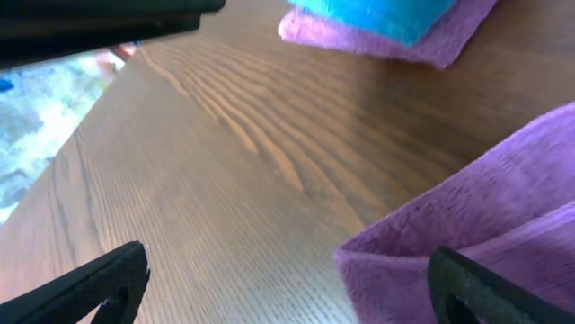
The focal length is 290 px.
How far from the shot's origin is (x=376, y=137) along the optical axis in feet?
0.62

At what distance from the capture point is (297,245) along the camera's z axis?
7.40 inches

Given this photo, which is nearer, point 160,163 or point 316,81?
point 316,81

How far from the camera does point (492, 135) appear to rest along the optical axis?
15.1 cm

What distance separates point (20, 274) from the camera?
41.5cm

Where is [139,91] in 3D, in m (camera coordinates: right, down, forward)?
(-0.227, -0.109, 0.455)

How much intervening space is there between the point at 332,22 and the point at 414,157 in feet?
0.39

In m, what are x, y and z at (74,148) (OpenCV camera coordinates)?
(-0.377, -0.021, 0.518)

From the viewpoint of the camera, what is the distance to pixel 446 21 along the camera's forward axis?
0.17 meters

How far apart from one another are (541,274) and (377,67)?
0.15 metres

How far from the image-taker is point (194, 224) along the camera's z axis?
251mm

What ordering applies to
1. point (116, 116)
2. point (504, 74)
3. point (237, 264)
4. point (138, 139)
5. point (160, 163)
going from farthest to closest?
1. point (116, 116)
2. point (138, 139)
3. point (160, 163)
4. point (237, 264)
5. point (504, 74)

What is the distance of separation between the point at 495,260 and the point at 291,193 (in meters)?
0.12

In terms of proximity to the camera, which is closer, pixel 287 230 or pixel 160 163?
pixel 287 230

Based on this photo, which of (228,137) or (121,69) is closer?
(228,137)

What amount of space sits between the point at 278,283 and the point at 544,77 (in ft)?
0.61

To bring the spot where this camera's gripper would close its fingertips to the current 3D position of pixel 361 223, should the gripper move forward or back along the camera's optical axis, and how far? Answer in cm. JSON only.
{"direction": "forward", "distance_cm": 7.6}

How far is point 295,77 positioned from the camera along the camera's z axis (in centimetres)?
25.9

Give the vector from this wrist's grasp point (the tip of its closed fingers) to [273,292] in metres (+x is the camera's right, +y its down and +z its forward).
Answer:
(-0.007, 0.048, 0.088)

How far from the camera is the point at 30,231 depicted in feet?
1.53

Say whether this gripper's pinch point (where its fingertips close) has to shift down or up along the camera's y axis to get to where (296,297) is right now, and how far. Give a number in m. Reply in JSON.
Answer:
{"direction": "down", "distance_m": 0.047}

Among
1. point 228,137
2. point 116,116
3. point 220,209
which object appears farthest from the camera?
point 116,116

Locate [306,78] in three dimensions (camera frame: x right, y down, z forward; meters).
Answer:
(0.019, -0.070, 0.249)

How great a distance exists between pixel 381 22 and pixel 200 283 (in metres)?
0.22

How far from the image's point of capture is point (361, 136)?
0.20 metres

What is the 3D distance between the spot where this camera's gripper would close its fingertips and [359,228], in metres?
0.09

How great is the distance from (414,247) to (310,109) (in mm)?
133
